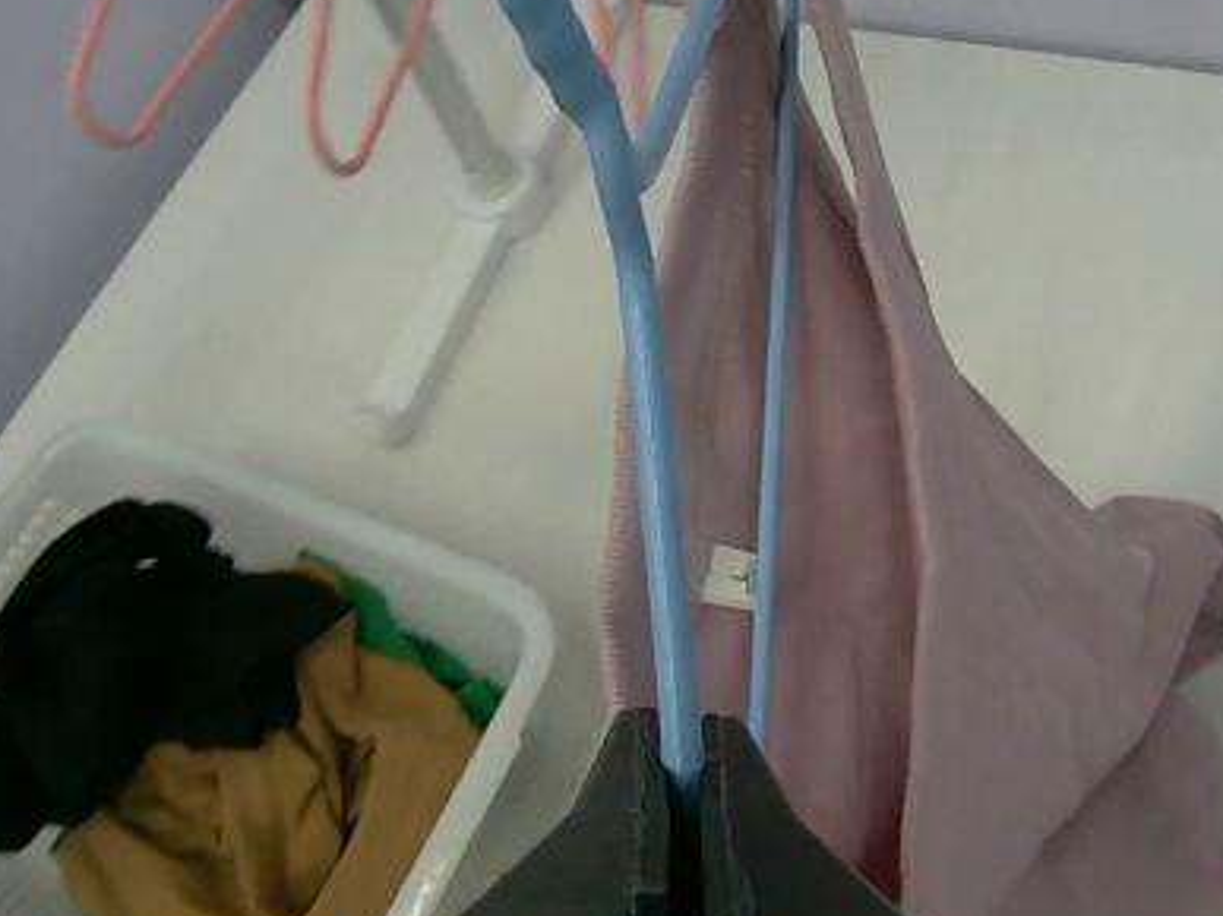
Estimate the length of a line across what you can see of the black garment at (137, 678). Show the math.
Real size ≈ 16.3 cm
Edges: (33, 835), (221, 553)
Apparent size = √((221 − 33)² + (835 − 553)²) = 339 px
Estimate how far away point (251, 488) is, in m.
0.616
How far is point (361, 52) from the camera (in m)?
0.905
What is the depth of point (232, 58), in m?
0.966
